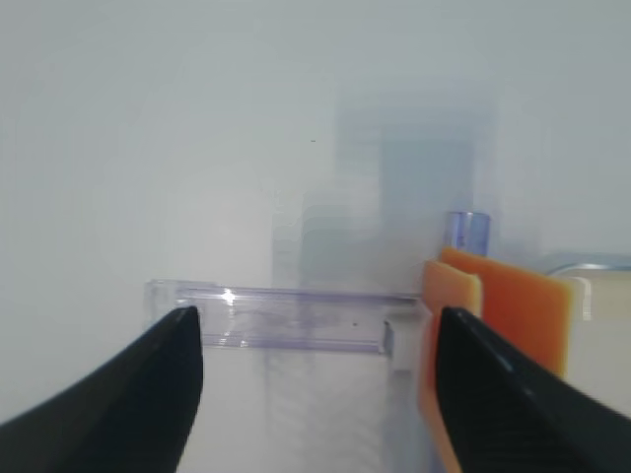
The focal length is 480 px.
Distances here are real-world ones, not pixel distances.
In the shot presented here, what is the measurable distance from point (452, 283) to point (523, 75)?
0.131 metres

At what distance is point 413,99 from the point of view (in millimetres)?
271

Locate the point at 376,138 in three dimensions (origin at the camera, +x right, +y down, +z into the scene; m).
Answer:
(0.034, -0.044, 0.273)

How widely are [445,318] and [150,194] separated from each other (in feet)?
0.690

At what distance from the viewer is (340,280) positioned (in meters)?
0.278

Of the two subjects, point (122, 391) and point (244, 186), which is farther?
point (244, 186)

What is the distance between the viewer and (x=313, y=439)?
0.285 metres

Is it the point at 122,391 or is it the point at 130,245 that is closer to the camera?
the point at 122,391

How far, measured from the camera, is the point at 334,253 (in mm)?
277

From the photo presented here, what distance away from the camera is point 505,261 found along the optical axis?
277 millimetres

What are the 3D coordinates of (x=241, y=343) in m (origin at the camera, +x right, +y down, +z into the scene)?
(-0.044, 0.074, 0.281)

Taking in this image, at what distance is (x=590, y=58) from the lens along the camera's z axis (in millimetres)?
267

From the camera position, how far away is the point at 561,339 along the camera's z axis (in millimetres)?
189

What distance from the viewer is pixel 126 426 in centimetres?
7.7

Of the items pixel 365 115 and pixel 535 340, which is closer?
pixel 535 340

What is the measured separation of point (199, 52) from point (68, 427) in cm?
23.8

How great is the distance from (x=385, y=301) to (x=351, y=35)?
0.151 m
